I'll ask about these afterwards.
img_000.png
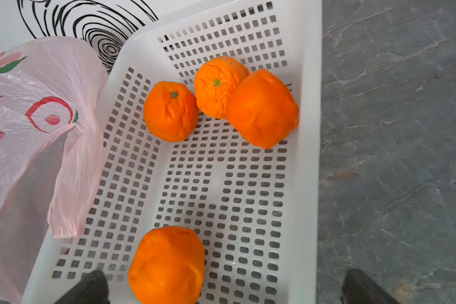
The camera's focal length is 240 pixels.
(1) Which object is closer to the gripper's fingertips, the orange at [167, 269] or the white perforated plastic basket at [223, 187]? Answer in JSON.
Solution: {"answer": "orange"}
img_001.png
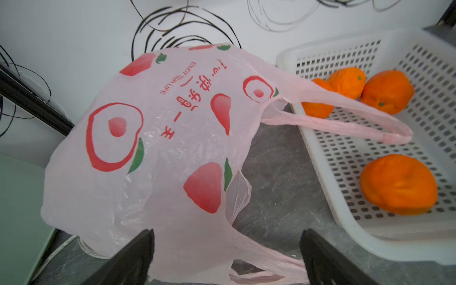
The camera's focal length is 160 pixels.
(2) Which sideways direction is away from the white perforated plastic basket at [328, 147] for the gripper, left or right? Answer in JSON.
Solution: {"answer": "left"}
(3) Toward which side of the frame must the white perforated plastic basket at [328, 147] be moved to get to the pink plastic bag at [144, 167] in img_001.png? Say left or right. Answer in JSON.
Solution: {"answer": "left"}
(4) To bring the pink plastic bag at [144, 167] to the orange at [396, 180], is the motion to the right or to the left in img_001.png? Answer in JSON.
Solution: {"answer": "right"}
